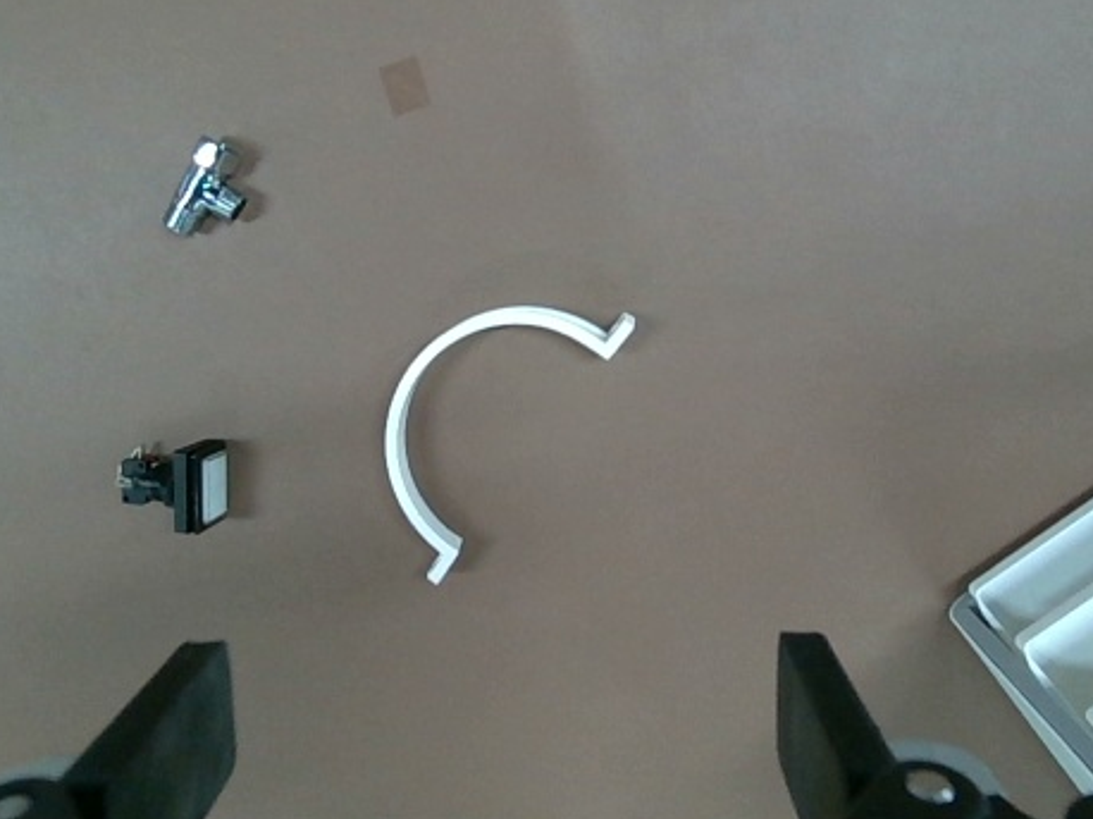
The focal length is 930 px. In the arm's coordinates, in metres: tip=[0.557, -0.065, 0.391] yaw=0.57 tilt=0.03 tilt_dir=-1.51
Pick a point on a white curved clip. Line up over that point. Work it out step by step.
White curved clip: pixel (569, 325)
Going straight down, the gripper lands at: (562, 335)
Error right in the picture ≈ 0.004 m
Error up in the picture ≈ 0.006 m
Picture right, in the arm's axes = (cos(yaw), sin(yaw)) = (cos(0.57), sin(0.57)) = (0.842, 0.540)
Picture up, in the arm's axes = (-sin(yaw), cos(yaw)) = (-0.540, 0.842)
Move = error right × picture right + error up × picture up = 0.004 × (0.842, 0.540) + 0.006 × (-0.540, 0.842) = (0.000, 0.007) m
Goal = tip + move = (0.557, -0.065) + (0.000, 0.007) = (0.557, -0.058) m
Length of the move = √(0.000² + 0.007²) = 0.007 m
Lined up before moving (within 0.02 m)? 0.007 < 0.02, so yes
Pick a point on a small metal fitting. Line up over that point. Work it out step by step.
Small metal fitting: pixel (204, 194)
Going straight down, the gripper lands at: (562, 335)
Error right in the picture ≈ -0.208 m
Error up in the picture ≈ 0.087 m
Picture right, in the arm's axes = (cos(yaw), sin(yaw)) = (cos(0.57), sin(0.57)) = (0.842, 0.540)
Picture up, in the arm's axes = (-sin(yaw), cos(yaw)) = (-0.540, 0.842)
Move = error right × picture right + error up × picture up = -0.208 × (0.842, 0.540) + 0.087 × (-0.540, 0.842) = (-0.222, -0.039) m
Goal = tip + move = (0.557, -0.065) + (-0.222, -0.039) = (0.335, -0.104) m
Length of the move = √((-0.222)² + (-0.039)²) = 0.225 m
Lined up before moving (within 0.02 m)? 0.225 ≥ 0.02, so no
